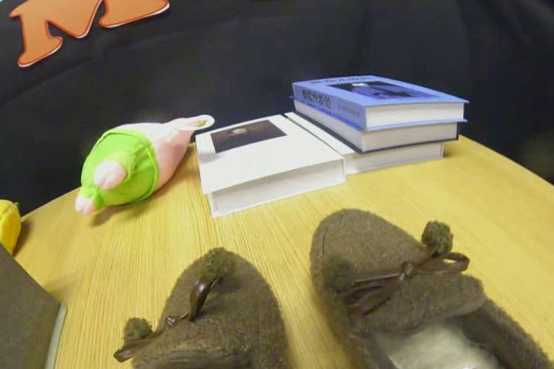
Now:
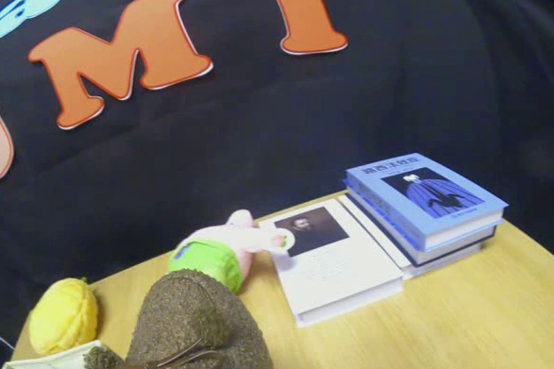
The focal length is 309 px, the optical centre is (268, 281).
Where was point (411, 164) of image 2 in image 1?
[363, 79]
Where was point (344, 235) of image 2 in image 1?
[280, 134]
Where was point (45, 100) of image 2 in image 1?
[13, 45]
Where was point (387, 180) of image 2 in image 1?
[333, 85]
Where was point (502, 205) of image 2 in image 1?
[461, 101]
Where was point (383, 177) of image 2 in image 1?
[329, 84]
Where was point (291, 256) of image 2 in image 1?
[217, 152]
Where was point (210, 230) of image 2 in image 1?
[133, 125]
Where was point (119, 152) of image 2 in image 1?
[70, 82]
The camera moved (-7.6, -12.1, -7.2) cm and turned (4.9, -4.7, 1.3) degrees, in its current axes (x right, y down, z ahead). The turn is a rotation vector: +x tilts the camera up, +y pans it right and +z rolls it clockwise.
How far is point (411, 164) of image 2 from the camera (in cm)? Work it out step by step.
Match in image 1: (363, 79)
Lens distortion: too large to triangulate
Estimated depth: about 49.4 cm
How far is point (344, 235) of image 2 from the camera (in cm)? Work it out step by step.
Match in image 1: (280, 134)
Lens distortion: too large to triangulate
Estimated depth: about 48.8 cm
